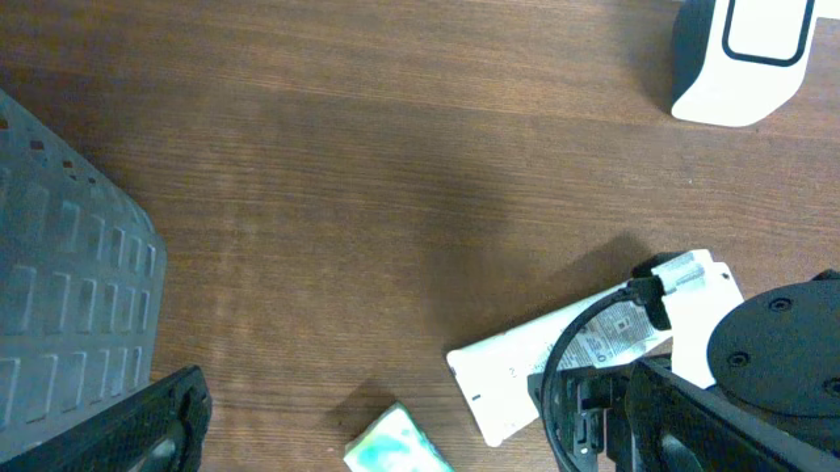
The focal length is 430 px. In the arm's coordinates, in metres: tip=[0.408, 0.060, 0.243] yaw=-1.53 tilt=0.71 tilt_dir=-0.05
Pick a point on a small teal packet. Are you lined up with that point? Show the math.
Small teal packet: pixel (391, 447)
Spot straight below the gripper: (395, 357)
Offset right in the image ~ -0.001 m
Offset up in the image ~ -0.061 m
Image right, in the arm's axes = (cos(yaw), sin(yaw)) = (cos(-1.53), sin(-1.53)) = (0.041, -0.999)
Image up, in the arm's axes = (-sin(yaw), cos(yaw)) = (0.999, 0.041)
Move = offset right * image right + offset up * image up = -0.001 * (0.041, -0.999) + (-0.061) * (0.999, 0.041) = (-0.061, -0.002) m
Target = tip + move = (0.408, 0.060) + (-0.061, -0.002) = (0.347, 0.058) m
Distance to move = sqrt((-0.061)**2 + (-0.002)**2) = 0.061 m
Lined up (within 0.02 m)? 0.061 >= 0.02, so no
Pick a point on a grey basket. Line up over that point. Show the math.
Grey basket: pixel (83, 249)
Spot straight below the gripper: (395, 357)
Offset right in the image ~ -0.163 m
Offset up in the image ~ 0.055 m
Image right, in the arm's axes = (cos(yaw), sin(yaw)) = (cos(-1.53), sin(-1.53)) = (0.041, -0.999)
Image up, in the arm's axes = (-sin(yaw), cos(yaw)) = (0.999, 0.041)
Move = offset right * image right + offset up * image up = -0.163 * (0.041, -0.999) + 0.055 * (0.999, 0.041) = (0.048, 0.165) m
Target = tip + move = (0.408, 0.060) + (0.048, 0.165) = (0.456, 0.225) m
Distance to move = sqrt(0.048**2 + 0.165**2) = 0.172 m
Already lined up (within 0.02 m)? 0.172 >= 0.02, so no
